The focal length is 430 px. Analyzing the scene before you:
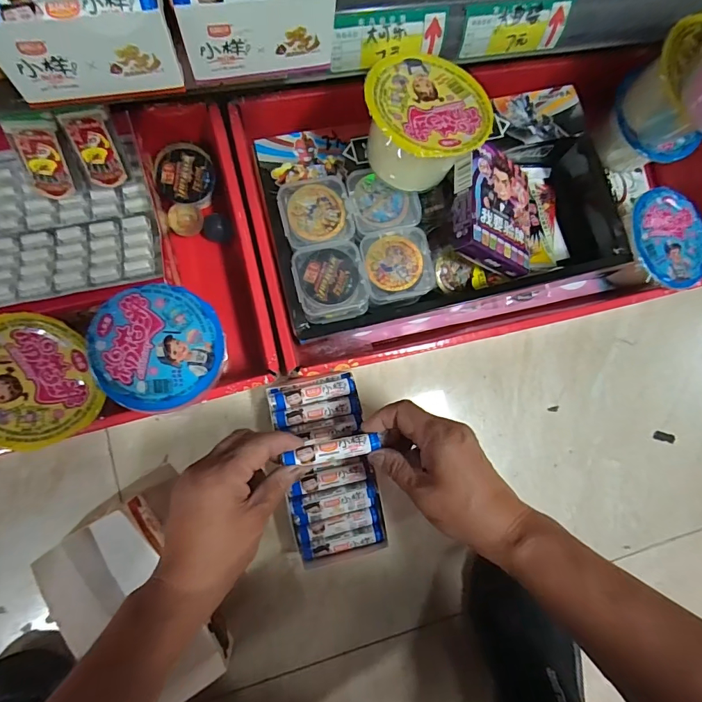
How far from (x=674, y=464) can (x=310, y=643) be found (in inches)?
18.00

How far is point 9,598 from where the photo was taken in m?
0.399

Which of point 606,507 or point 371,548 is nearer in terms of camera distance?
point 371,548

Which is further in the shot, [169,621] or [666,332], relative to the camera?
[666,332]

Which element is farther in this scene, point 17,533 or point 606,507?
point 606,507

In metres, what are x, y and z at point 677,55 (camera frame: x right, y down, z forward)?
(0.266, -0.241, 0.352)

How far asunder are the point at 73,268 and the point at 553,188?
43.2 centimetres

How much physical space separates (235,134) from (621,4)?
0.322 metres

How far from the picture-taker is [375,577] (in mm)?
439

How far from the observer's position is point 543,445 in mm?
485

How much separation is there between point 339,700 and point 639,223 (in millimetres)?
535

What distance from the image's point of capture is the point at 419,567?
17.51 inches

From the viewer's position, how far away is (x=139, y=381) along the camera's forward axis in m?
0.313

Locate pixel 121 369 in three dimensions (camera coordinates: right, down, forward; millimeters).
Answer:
(-166, 13, 311)

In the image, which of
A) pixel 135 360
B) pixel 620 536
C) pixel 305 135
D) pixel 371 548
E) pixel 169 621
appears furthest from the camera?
pixel 620 536

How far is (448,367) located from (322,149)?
25.1cm

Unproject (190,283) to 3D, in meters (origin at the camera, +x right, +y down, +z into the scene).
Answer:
(-0.146, -0.061, 0.391)

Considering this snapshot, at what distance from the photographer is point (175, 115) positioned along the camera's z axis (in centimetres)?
36.4

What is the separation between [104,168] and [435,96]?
0.252 metres

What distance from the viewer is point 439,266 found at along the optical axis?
0.386 m

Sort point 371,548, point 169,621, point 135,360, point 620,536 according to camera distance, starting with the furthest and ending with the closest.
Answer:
point 620,536 → point 371,548 → point 135,360 → point 169,621

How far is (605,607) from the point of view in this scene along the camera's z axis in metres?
0.249

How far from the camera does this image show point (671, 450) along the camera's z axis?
50.8 centimetres
